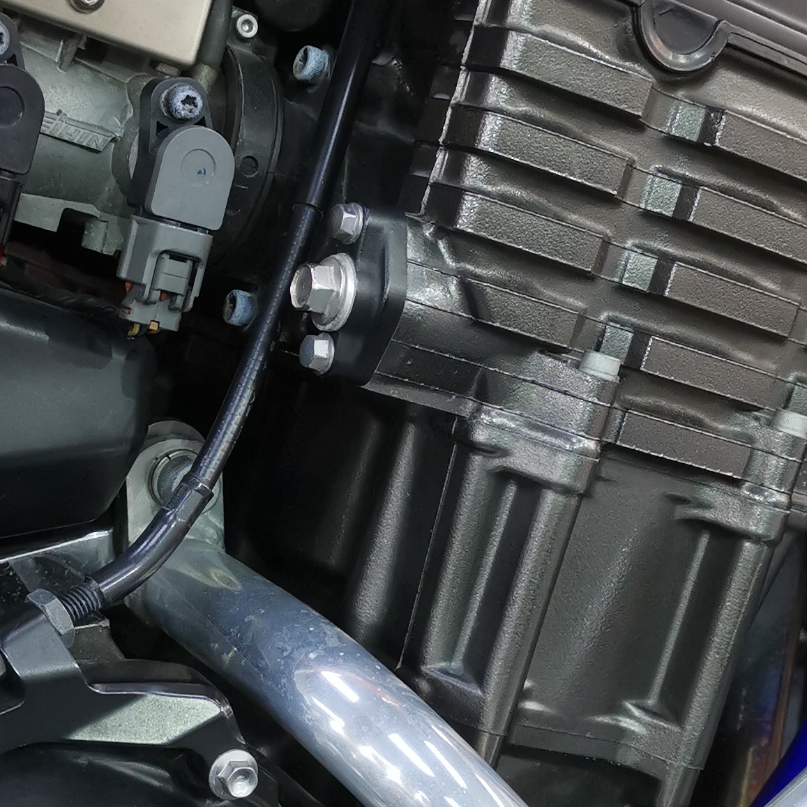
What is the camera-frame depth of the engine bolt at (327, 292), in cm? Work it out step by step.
Opposite edges: (331, 255), (331, 331)
True size across the view ≈ 2.0 cm
Size in the image = 331 − 255 = 76 px
Focal length ≈ 1980 px
Depth = focal length × true size ÷ size in the image = 1980 × 2.0 ÷ 76 = 52.1 cm
